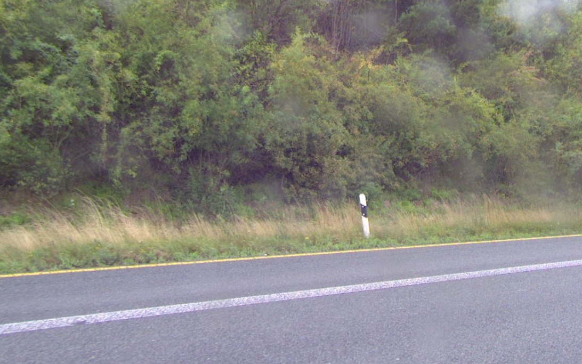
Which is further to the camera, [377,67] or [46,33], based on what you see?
[377,67]

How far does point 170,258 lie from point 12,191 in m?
4.70

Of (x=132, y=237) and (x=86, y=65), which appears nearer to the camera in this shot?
(x=132, y=237)

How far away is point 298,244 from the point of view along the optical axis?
1004 cm

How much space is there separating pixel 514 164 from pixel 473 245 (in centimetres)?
1011

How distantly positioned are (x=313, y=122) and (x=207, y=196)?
11.5 ft

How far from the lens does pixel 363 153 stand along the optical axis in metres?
15.0

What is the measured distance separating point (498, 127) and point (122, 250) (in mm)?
13375

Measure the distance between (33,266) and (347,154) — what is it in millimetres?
9214

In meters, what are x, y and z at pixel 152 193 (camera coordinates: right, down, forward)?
(-3.20, 0.26, 12.26)

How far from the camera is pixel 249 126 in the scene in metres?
12.0

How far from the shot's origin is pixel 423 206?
15.5 metres

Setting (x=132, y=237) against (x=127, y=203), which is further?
(x=127, y=203)

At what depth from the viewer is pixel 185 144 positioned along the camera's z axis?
38.8ft

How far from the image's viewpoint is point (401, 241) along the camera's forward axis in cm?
1080

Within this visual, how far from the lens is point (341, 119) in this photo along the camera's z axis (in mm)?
15217

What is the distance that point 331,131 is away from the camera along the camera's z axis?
47.2ft

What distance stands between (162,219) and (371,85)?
7.43 meters

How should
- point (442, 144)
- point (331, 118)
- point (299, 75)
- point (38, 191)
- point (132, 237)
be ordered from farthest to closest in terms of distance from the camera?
point (442, 144)
point (331, 118)
point (299, 75)
point (38, 191)
point (132, 237)

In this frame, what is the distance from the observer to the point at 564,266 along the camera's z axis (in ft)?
26.9

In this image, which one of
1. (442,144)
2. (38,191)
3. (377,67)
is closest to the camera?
(38,191)

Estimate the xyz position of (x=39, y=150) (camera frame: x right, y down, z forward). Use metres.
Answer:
(-5.27, -0.65, 11.25)

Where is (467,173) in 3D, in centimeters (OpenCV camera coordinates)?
(609, -28, 1781)
